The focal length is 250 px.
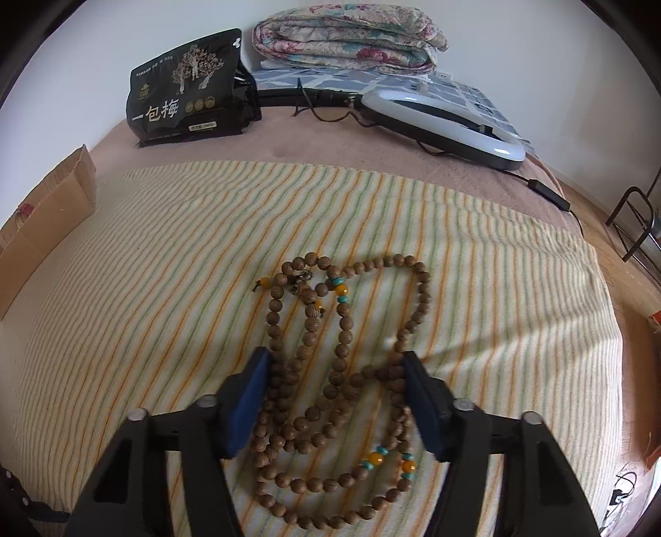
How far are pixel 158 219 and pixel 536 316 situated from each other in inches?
11.43

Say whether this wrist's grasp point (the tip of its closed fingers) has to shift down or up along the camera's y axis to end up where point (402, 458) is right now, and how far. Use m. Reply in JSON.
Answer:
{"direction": "down", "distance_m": 0.037}

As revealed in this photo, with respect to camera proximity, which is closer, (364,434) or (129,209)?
(364,434)

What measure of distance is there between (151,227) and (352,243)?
16.2 centimetres

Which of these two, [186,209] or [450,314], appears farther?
[186,209]

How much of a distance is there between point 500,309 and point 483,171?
0.623ft

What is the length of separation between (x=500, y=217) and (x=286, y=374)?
20.3cm

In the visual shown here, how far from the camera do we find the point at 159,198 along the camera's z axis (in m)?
0.189

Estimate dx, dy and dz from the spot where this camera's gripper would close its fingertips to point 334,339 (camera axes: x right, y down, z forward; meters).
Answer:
(0.000, -0.011, -0.010)

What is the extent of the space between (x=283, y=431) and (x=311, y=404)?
18mm

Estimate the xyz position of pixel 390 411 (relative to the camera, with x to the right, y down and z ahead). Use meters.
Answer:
(0.025, 0.055, 0.100)

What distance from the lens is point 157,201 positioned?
18.6 centimetres

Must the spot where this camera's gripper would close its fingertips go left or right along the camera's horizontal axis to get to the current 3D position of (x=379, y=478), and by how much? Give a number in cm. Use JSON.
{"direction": "right", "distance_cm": 1.9}

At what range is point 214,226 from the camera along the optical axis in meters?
0.162

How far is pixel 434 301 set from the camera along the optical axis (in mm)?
130

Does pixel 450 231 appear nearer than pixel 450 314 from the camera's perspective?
No

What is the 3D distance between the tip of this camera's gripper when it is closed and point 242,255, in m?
0.080

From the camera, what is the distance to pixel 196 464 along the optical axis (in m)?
0.045

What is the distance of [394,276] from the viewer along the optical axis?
13.8 centimetres

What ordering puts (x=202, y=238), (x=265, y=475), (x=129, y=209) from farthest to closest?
1. (x=129, y=209)
2. (x=202, y=238)
3. (x=265, y=475)

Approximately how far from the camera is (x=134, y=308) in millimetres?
125

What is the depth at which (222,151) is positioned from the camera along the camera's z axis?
240 millimetres

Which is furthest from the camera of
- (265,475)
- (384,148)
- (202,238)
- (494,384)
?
(384,148)

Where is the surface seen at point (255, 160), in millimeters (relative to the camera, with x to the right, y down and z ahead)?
(-77, -126, 224)

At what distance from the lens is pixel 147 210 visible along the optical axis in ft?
0.589

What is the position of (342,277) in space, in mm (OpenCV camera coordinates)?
(6, -5, 135)

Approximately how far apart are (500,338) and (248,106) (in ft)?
1.195
